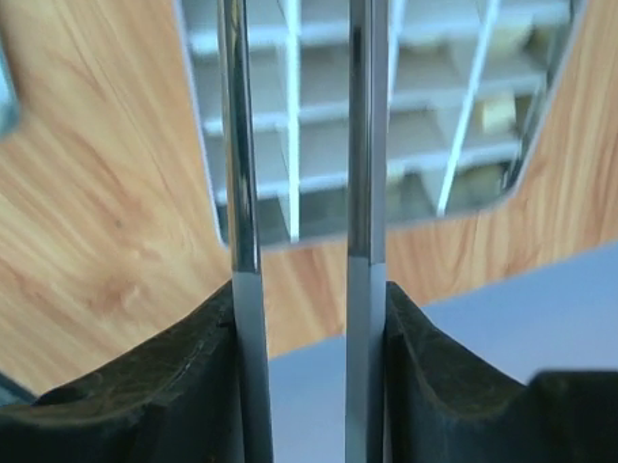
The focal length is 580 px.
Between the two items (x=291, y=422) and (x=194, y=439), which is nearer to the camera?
(x=194, y=439)

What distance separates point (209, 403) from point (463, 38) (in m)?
0.23

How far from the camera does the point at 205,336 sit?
0.337 feet

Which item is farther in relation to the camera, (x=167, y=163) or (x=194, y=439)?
(x=167, y=163)

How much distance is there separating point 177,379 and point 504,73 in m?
0.26

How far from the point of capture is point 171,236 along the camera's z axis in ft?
1.30

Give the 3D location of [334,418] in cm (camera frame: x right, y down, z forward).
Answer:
(2.5, 17.6, 55.2)

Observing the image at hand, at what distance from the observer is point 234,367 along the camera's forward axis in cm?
10.8

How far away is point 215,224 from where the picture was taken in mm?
395

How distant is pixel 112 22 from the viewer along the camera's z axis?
0.28m

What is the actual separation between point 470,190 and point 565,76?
102 mm

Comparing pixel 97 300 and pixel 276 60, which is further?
pixel 97 300

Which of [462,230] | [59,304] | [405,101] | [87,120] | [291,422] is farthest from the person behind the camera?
[291,422]

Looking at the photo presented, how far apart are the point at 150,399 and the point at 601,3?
352 mm

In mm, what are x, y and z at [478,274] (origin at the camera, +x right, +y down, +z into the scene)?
(154, 39, 522)

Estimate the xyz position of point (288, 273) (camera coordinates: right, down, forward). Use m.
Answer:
(-0.015, 0.032, 0.456)

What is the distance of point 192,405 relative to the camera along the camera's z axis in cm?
8.0

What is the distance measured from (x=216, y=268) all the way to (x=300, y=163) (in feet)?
0.52

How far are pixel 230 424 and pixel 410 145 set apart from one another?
23.8 centimetres

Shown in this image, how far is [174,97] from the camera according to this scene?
0.31 m

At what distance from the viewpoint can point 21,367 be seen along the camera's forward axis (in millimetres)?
468

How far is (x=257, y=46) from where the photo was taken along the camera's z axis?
0.25 meters

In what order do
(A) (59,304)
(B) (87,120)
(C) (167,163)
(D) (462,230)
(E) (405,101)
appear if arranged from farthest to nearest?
(D) (462,230) > (A) (59,304) > (C) (167,163) > (B) (87,120) > (E) (405,101)
